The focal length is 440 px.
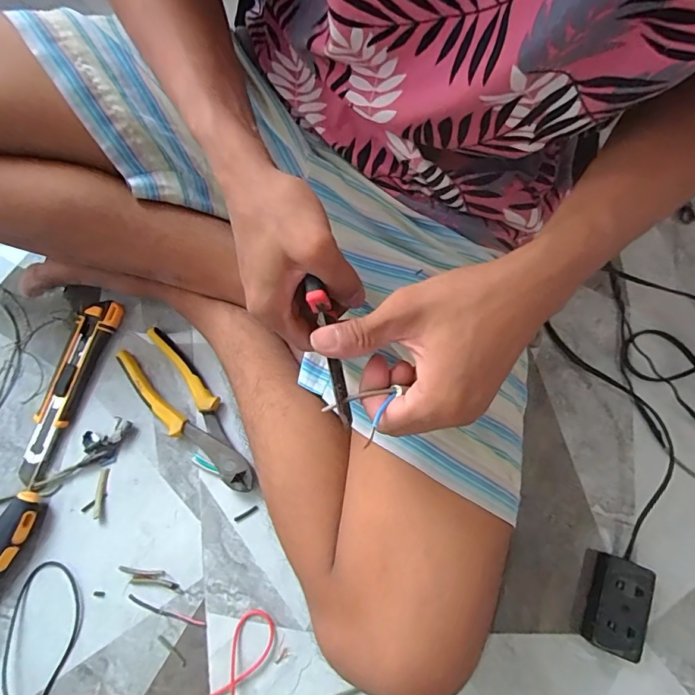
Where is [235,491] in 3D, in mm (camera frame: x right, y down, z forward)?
(-111, 144, 442)

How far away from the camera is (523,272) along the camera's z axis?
23.5 centimetres

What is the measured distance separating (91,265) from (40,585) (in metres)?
0.309

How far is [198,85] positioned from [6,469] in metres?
0.424

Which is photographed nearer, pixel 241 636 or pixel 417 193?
pixel 417 193

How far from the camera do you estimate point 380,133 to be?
32.9 cm

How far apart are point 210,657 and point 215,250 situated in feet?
1.226

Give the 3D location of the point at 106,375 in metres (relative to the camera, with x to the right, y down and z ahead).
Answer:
(-0.258, 0.030, 0.475)

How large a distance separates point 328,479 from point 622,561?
0.951 ft

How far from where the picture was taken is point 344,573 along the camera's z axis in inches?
12.12

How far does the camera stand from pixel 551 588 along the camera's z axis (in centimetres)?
41.9

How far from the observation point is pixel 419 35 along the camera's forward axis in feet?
0.864

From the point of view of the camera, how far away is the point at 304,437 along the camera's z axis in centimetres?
35.7

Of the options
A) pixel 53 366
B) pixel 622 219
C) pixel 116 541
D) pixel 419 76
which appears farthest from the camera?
pixel 53 366

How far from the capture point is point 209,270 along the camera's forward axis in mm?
417

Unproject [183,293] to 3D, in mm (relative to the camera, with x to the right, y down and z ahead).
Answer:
(-163, -54, 442)

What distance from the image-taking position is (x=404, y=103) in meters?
0.295

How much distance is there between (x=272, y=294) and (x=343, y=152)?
0.504 ft

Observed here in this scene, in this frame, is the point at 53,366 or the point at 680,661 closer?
the point at 680,661

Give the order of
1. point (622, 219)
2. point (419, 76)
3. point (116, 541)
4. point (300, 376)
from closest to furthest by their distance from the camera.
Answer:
point (622, 219) < point (419, 76) < point (300, 376) < point (116, 541)

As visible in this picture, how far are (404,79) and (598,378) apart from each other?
0.353 meters

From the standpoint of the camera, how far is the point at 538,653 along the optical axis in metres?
0.402
